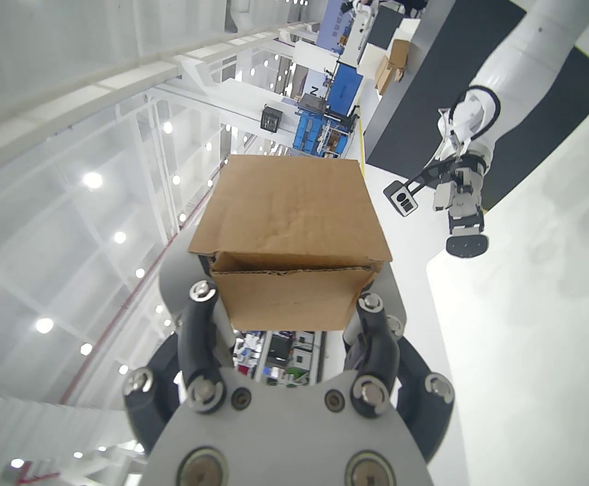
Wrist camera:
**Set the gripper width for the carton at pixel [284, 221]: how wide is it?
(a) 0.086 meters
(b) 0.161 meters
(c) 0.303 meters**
(a) 0.086 meters

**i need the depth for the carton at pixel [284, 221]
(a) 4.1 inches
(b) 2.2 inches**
(a) 4.1 inches

